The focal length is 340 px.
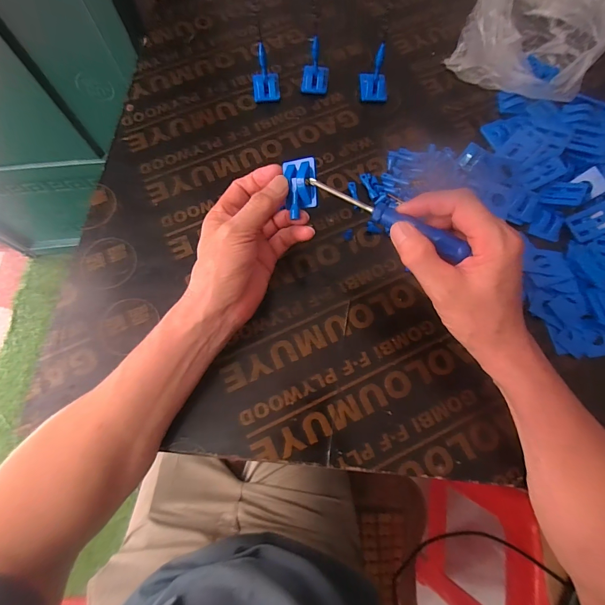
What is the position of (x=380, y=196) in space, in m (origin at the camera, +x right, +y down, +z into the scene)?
(0.095, -0.129, 0.412)

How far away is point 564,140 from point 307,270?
0.365 metres

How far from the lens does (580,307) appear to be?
371 millimetres

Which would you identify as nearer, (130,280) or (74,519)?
(74,519)

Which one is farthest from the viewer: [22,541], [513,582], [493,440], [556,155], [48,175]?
[48,175]

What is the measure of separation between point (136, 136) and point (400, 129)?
34.6 cm

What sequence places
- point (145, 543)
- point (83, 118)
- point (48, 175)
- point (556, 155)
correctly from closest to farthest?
point (556, 155), point (145, 543), point (83, 118), point (48, 175)

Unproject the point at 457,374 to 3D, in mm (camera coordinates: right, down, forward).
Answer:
(165, 77, 359)

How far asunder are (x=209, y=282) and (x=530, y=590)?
0.783 metres

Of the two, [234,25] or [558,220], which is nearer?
[558,220]

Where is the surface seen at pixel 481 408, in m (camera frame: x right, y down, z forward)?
(0.185, 0.109, 0.347)

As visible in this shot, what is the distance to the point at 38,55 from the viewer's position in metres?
0.612

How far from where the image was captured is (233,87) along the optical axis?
0.463 meters

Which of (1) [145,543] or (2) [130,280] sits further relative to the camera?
(1) [145,543]

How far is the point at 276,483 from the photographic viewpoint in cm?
53.2

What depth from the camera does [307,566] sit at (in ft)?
1.334

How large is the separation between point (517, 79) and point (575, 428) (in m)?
0.409

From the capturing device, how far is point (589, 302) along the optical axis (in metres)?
0.371

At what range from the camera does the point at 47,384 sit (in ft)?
1.135

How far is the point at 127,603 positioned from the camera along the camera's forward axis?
0.434m

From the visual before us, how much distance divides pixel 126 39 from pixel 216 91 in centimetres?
27.4

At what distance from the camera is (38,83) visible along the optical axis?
659 mm

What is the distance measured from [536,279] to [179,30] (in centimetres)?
59.0
